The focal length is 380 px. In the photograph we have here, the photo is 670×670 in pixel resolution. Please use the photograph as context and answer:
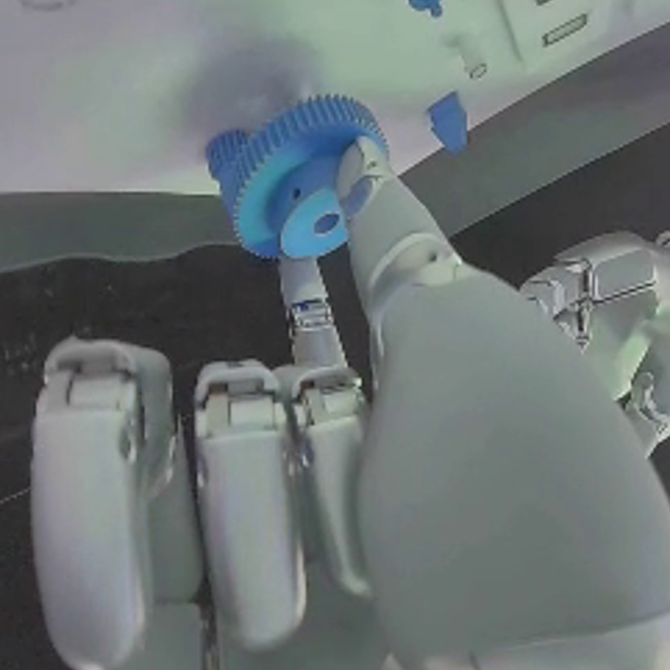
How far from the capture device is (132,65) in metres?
0.10

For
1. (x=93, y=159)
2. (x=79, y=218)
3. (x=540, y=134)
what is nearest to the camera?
(x=93, y=159)

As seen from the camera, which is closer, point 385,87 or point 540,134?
point 385,87

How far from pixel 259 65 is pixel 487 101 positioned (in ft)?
0.52

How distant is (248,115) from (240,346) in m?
0.66

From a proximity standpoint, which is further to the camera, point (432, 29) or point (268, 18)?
point (432, 29)

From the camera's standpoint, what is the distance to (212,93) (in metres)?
0.13

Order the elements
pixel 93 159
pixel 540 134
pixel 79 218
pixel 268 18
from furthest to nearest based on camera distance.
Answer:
pixel 540 134
pixel 79 218
pixel 93 159
pixel 268 18

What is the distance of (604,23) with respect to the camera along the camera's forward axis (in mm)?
134

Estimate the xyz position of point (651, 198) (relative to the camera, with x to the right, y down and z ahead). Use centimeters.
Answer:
(57.2, -20.3, 50.5)

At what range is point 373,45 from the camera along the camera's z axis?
0.442 ft

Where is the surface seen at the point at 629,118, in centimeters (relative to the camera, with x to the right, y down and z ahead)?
(34.4, -21.2, 32.5)

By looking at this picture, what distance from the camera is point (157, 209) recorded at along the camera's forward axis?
19.6 centimetres

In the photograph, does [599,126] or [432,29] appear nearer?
[432,29]

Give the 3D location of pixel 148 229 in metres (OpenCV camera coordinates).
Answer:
(-0.113, -0.049, 0.211)

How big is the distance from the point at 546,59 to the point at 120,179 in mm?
220

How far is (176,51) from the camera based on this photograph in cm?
10.3

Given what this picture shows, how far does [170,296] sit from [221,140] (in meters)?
0.60

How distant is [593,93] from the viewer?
23.5cm

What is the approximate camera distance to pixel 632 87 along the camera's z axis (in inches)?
9.39

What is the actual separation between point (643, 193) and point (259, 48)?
71.6cm

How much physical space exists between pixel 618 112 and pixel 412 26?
0.33 m

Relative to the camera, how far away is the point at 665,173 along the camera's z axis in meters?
0.48
